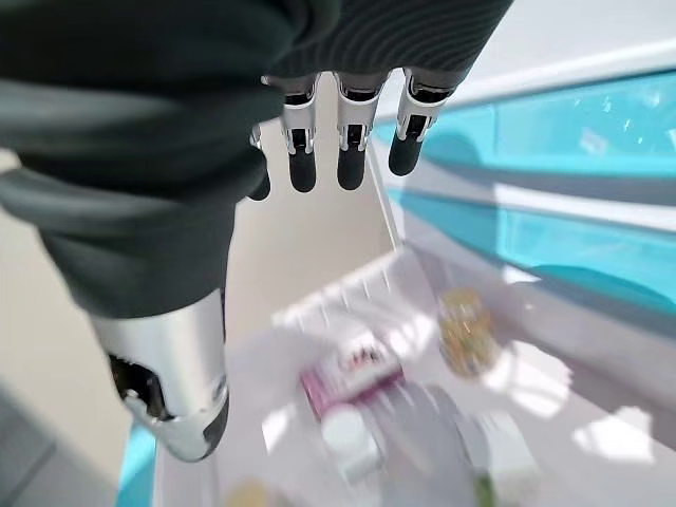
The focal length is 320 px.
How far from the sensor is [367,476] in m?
0.28

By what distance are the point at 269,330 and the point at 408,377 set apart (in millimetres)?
170

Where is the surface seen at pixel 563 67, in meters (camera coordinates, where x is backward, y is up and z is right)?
(-0.177, 0.104, 0.126)

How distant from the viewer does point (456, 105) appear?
259mm

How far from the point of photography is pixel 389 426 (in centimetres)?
32.3

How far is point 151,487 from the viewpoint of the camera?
0.714ft

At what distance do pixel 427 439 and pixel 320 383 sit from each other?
0.403 feet

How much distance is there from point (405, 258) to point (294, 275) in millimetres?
319

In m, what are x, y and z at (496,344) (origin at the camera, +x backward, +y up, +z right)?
(-0.344, -0.094, 0.174)

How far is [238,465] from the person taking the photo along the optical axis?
1.039ft

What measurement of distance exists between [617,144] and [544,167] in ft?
0.14

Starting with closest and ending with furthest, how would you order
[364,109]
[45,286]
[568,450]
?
[364,109], [568,450], [45,286]

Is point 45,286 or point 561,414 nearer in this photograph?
point 561,414

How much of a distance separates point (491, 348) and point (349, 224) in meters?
0.40

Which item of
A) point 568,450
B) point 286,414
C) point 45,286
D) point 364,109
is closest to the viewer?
point 364,109

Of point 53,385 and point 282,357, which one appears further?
point 53,385

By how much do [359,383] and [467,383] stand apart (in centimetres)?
11.2

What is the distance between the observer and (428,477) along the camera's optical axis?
27.1cm

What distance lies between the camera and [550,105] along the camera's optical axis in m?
0.19

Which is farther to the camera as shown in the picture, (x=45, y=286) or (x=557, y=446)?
(x=45, y=286)

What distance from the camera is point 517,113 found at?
0.21 metres

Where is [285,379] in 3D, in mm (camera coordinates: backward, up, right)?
(-394, -150, -57)

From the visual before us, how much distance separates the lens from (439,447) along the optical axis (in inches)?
11.43
